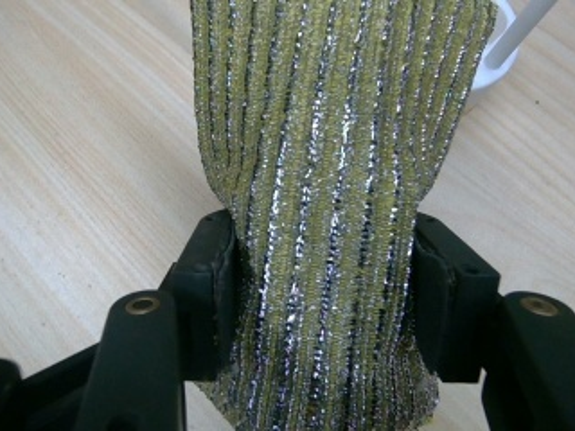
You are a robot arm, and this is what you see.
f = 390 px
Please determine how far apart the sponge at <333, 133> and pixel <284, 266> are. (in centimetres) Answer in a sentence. distance from the sponge at <333, 133> to pixel <284, 266> is roughly 2.8 cm
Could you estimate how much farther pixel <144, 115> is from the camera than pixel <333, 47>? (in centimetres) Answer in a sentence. Pixel <144, 115> is farther from the camera than pixel <333, 47> by 11.6 cm.
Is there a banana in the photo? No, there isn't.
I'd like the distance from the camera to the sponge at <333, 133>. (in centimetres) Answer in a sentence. The camera sees the sponge at <333, 133> at a depth of 7.6 cm.
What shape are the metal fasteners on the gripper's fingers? Round
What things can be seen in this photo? A yellow-green scouring pad with silvery stripes, black gripper fingers, part of a white object with a handle or rod, and a light wood-grain surface.
